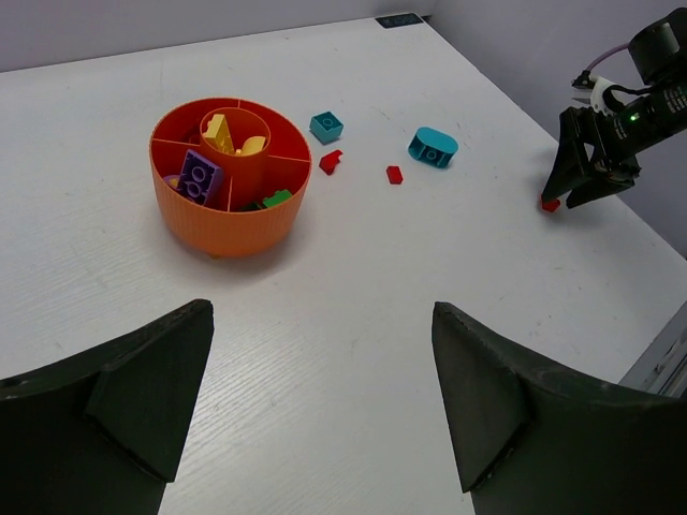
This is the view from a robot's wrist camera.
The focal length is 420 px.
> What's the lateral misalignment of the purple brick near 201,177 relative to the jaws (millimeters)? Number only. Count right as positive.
-114
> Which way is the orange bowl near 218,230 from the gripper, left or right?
left
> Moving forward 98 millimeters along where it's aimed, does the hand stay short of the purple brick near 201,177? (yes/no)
Yes
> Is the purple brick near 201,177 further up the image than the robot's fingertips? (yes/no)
Yes
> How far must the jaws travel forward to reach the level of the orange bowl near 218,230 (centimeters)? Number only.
17.7
